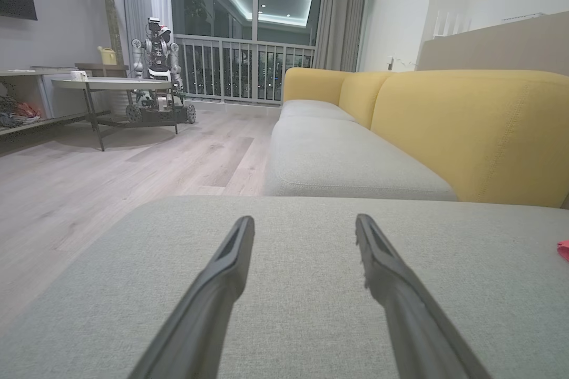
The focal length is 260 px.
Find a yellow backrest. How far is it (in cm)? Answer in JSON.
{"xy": [498, 127], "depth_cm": 66.7}
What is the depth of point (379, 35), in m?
2.602
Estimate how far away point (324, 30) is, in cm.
334.8
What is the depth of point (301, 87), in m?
2.679
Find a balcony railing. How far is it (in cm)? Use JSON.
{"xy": [224, 75], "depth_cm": 368.6}
